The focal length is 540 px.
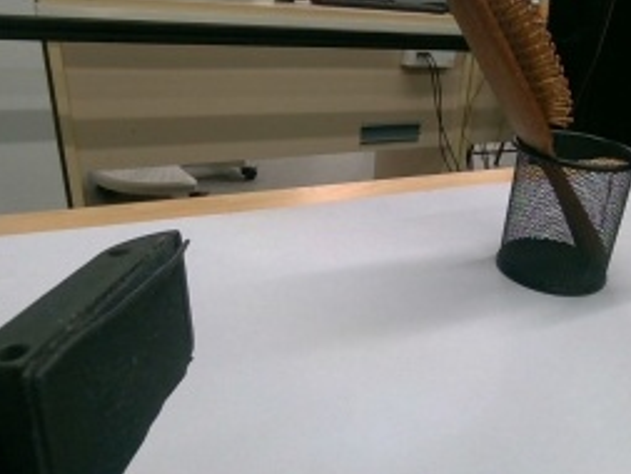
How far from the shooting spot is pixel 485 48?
0.31 metres

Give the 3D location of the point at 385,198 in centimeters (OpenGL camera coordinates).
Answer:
(7.0, 3.8, -52.5)

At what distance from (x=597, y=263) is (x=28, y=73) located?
4.310 ft

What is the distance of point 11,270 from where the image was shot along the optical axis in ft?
1.26

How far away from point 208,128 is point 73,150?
33.0 cm

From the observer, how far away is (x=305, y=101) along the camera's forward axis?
1.56 m

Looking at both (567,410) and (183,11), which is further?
(183,11)

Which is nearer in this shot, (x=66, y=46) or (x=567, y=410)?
(x=567, y=410)

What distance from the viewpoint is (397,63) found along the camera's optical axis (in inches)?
62.67

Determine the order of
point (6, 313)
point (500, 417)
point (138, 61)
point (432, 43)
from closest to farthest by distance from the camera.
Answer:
point (500, 417), point (6, 313), point (432, 43), point (138, 61)

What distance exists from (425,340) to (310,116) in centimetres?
134.1

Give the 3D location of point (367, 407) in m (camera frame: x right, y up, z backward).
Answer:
(0.027, -0.084, -0.269)

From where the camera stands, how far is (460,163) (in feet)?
5.98

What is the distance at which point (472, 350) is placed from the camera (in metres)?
0.31

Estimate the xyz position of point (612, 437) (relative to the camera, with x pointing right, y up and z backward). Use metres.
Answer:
(0.143, -0.097, -0.247)

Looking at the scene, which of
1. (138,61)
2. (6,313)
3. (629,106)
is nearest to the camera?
(6,313)

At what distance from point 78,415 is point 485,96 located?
6.052 feet

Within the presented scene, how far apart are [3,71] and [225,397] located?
1269mm

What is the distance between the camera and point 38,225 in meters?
0.50

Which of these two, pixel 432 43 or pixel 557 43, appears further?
pixel 557 43

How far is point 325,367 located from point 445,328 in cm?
8.3

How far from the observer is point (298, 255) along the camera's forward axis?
1.359 feet

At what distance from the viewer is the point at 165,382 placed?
89 millimetres
